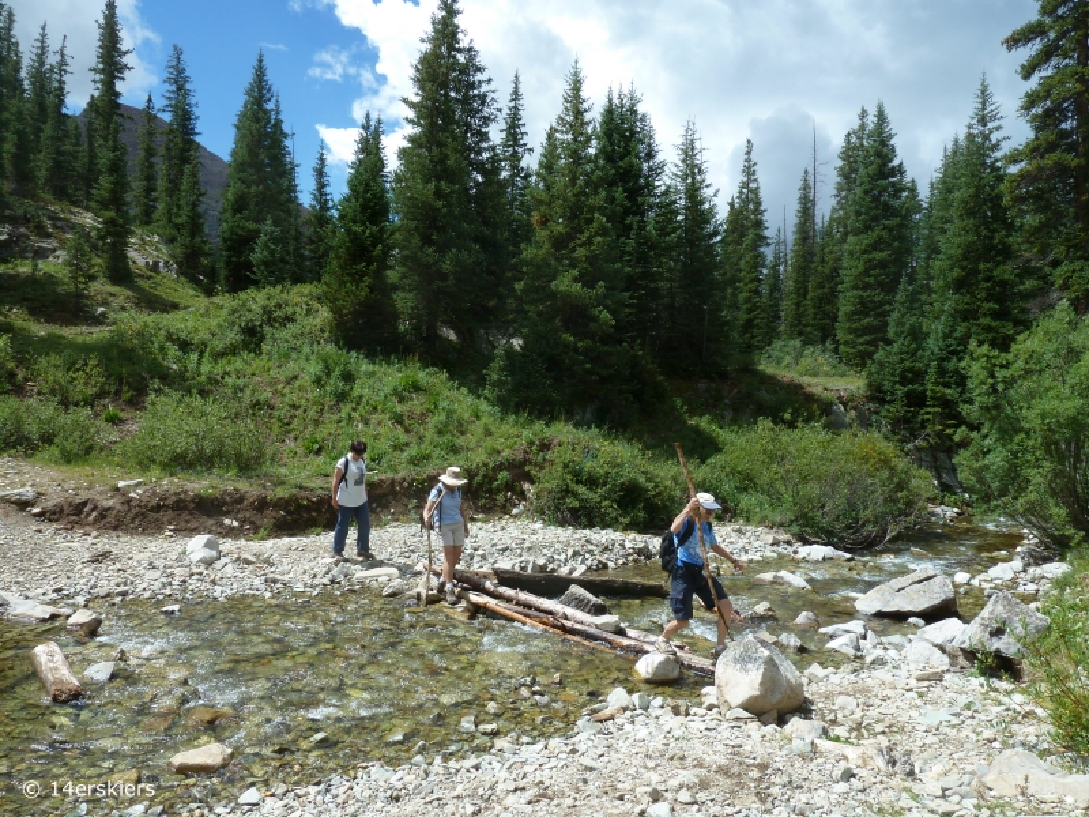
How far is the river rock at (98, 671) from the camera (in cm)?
738.7
